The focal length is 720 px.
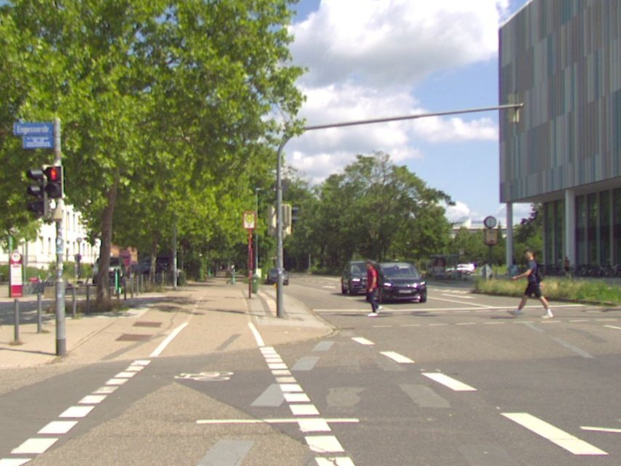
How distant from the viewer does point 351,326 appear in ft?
57.2

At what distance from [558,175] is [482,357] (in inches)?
2593

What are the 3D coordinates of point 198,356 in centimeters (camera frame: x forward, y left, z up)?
(1115, 176, -188)

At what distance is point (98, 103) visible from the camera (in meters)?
16.2

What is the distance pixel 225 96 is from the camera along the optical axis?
1745 centimetres

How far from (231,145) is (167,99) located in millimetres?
6481

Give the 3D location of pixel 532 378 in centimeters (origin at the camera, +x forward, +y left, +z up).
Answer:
(896, -256, -167)

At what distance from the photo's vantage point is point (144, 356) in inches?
437

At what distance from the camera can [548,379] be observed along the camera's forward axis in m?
8.90

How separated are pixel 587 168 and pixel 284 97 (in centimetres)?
5362

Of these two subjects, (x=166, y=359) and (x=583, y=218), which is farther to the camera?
(x=583, y=218)

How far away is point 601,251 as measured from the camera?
247 ft

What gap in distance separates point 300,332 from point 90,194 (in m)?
5.72

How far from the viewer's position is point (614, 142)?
6312 cm

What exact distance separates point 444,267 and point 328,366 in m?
68.1

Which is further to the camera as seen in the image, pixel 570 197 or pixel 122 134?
pixel 570 197

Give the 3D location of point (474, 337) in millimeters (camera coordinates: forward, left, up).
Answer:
(13940, -2955, -1889)

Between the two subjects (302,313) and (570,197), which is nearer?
(302,313)

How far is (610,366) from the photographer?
33.0ft

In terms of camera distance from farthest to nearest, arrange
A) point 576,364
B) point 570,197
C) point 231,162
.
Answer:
point 570,197 → point 231,162 → point 576,364

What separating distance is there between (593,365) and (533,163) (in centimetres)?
7118

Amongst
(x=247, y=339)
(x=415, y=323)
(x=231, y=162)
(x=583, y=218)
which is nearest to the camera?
(x=247, y=339)

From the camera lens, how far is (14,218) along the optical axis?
63.7 ft
